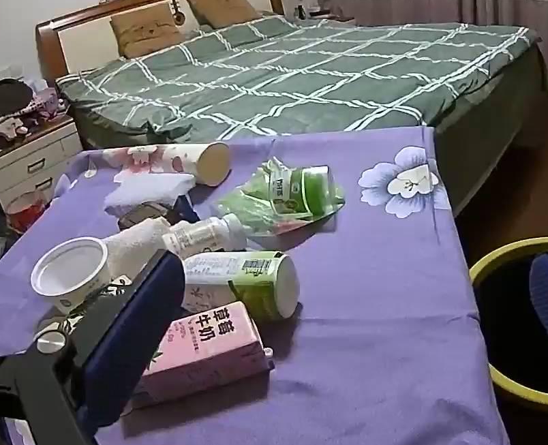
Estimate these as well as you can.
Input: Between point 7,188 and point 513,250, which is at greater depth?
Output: point 7,188
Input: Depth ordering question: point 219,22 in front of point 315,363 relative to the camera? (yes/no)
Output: no
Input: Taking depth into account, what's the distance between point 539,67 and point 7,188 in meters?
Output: about 2.89 m
